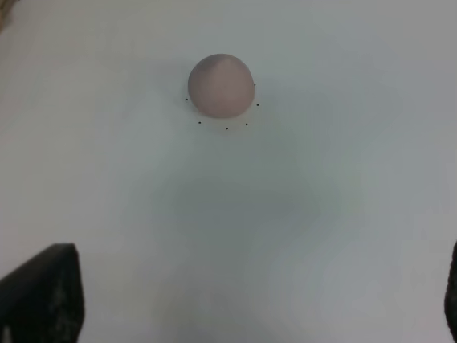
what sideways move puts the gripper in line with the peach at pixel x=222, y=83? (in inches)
left 0.7
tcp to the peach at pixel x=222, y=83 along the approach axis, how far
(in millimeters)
360
